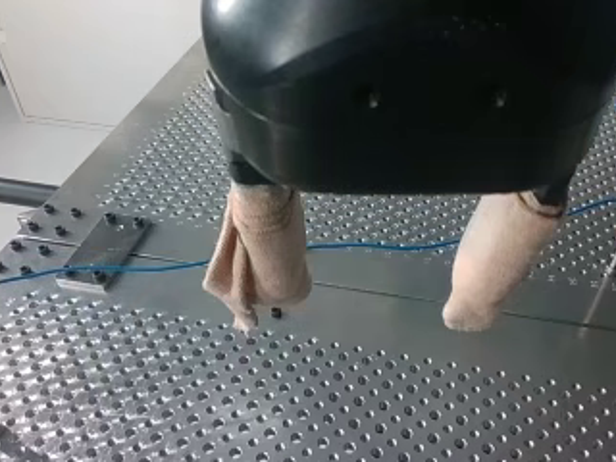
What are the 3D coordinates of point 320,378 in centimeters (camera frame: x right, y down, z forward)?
(1.0, 11.9, 46.9)

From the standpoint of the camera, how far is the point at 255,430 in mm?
436

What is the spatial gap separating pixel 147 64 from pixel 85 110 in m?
0.319

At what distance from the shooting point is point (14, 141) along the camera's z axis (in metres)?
2.006

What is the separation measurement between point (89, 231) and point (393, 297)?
314 mm

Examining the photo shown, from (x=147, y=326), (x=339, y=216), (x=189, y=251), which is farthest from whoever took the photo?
(x=339, y=216)

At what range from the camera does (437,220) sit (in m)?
0.620

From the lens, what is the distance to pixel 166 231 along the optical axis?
61.2cm

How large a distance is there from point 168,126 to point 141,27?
42.87 inches

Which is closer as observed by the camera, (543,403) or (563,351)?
(543,403)

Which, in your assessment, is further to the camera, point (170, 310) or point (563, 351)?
point (170, 310)

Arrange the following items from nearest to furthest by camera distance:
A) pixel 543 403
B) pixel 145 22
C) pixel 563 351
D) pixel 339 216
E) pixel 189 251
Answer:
1. pixel 543 403
2. pixel 563 351
3. pixel 189 251
4. pixel 339 216
5. pixel 145 22

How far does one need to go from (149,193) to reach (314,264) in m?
0.216

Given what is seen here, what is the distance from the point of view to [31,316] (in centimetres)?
53.0

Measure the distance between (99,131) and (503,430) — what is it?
6.186ft

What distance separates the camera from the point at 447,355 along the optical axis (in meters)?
0.484

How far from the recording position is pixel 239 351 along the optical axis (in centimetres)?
49.2

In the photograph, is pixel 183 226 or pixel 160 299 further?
pixel 183 226

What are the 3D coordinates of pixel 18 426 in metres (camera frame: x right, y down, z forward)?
(-0.214, 0.145, 0.447)

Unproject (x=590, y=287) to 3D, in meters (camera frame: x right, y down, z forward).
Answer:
(0.269, 0.054, 0.540)

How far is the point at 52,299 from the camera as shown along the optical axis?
0.546 m

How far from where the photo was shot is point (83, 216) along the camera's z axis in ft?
2.079

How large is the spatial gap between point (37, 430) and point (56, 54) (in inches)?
65.64
